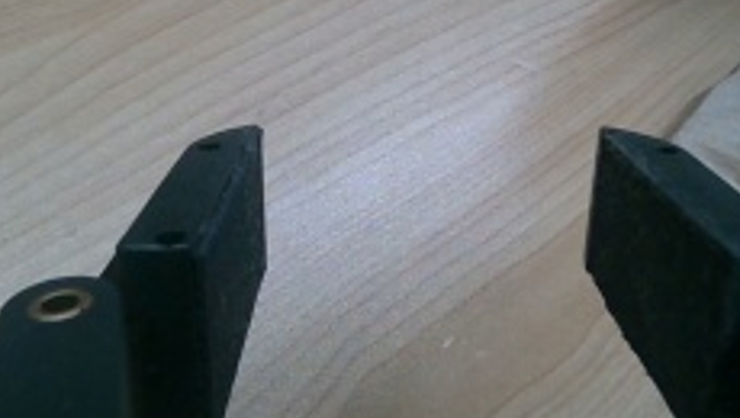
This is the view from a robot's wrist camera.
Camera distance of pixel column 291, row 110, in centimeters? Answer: It's roughly 17.9 cm from the lens.
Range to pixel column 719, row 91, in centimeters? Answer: About 19.0 cm.
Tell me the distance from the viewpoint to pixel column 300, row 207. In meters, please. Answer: About 0.166 m.
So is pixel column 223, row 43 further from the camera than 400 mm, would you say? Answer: no
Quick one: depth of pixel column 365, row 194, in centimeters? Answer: Looks like 17.0 cm.
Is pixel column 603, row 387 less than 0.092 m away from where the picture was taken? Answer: no
